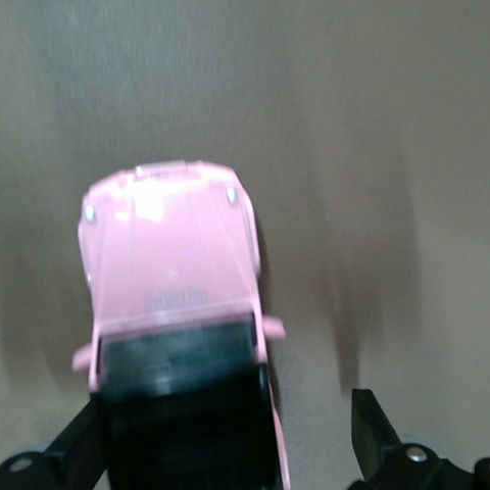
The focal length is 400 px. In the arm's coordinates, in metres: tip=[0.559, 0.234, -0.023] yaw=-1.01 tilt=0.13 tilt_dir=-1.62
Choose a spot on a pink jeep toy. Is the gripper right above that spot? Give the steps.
Pink jeep toy: pixel (177, 305)
Going straight down, the gripper lands at: (236, 399)
Offset right in the image ≈ -0.019 m
Offset up in the image ≈ 0.049 m
Image right, in the arm's axes = (cos(yaw), sin(yaw)) = (cos(-1.01), sin(-1.01)) = (0.532, -0.847)
Image up, in the arm's axes = (-sin(yaw), cos(yaw)) = (0.847, 0.532)
Move = offset right × image right + offset up × image up = -0.019 × (0.532, -0.847) + 0.049 × (0.847, 0.532) = (0.031, 0.042) m
New position = tip + move = (0.559, 0.234) + (0.031, 0.042) = (0.590, 0.276) m
Distance to move = √(0.031² + 0.042²) = 0.052 m
Lined up (within 0.02 m)? 0.052 ≥ 0.02, so no
